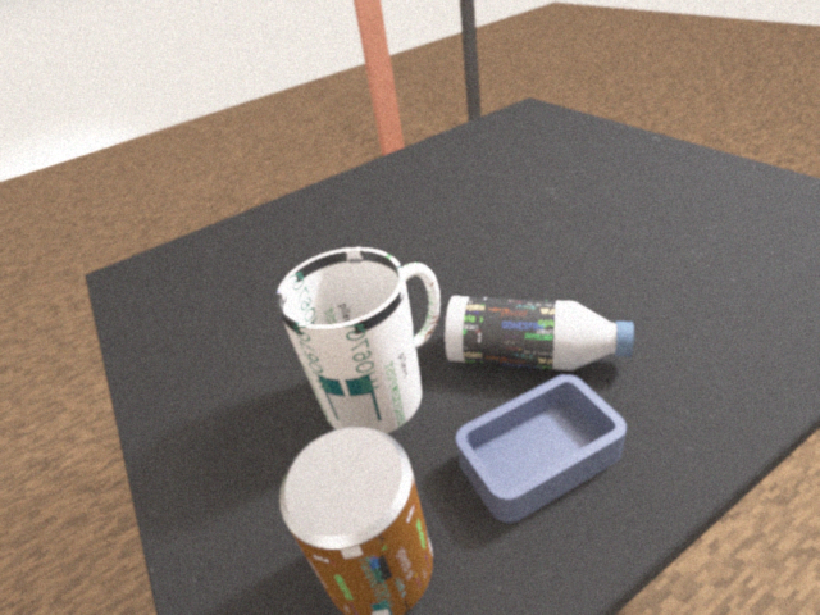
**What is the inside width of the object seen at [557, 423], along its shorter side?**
2.2 inches

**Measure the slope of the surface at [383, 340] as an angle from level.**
89 degrees

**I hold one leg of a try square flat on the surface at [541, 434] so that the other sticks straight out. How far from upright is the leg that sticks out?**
0 degrees

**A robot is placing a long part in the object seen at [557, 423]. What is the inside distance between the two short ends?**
3.9 inches

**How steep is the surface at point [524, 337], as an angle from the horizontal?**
54 degrees

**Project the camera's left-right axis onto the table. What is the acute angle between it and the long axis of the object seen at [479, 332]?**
14 degrees

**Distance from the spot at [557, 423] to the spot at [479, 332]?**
3.8 inches

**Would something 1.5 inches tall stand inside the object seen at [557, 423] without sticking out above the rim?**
No

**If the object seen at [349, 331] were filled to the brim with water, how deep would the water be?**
5.0 inches

